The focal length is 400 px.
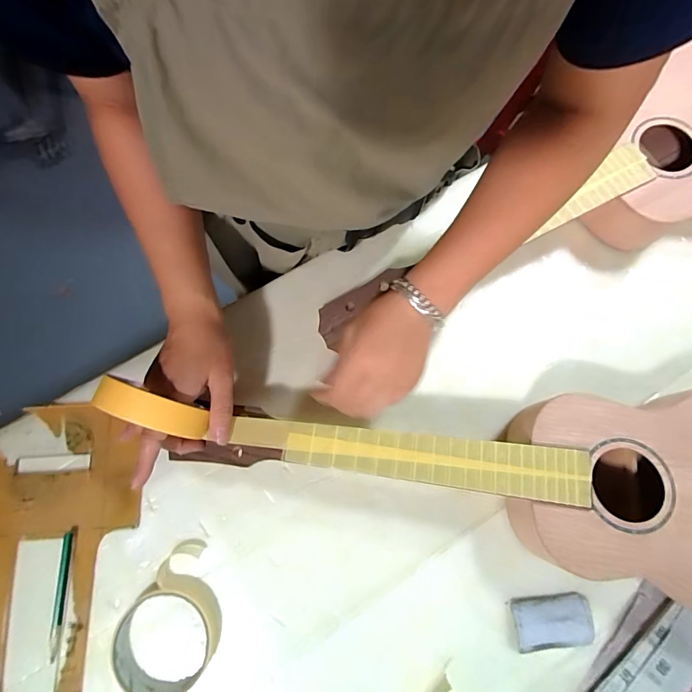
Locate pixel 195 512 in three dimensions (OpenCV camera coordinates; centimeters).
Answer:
(-14.6, 16.1, 38.4)

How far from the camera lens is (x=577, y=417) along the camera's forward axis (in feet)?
1.144

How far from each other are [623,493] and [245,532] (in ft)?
1.222

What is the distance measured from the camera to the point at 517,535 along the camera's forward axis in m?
0.366

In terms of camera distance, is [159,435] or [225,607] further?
[225,607]

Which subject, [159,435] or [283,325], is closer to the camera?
[159,435]

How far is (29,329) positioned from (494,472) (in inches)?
69.19

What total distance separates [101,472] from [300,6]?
409 millimetres

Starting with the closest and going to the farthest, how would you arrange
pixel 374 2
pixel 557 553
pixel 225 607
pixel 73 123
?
pixel 374 2 → pixel 557 553 → pixel 225 607 → pixel 73 123

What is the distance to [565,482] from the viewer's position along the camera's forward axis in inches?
12.98

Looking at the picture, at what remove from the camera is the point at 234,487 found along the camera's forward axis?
39.2cm

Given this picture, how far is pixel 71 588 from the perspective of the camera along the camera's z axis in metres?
0.360

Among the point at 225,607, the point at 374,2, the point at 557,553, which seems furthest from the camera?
the point at 225,607

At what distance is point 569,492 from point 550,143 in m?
0.274

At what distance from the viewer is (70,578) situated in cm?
36.1

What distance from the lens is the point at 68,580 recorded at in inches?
14.20

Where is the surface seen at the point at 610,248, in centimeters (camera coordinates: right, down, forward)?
(30.7, -11.4, 46.0)

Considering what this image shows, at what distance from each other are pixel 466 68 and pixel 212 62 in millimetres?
114

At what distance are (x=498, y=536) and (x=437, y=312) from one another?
22.8 cm

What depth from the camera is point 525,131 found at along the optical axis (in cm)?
30.8

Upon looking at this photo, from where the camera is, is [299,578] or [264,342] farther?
[264,342]

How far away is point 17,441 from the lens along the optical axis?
1.288ft

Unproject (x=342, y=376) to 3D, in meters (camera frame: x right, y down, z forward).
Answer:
(-0.002, 0.025, 0.323)
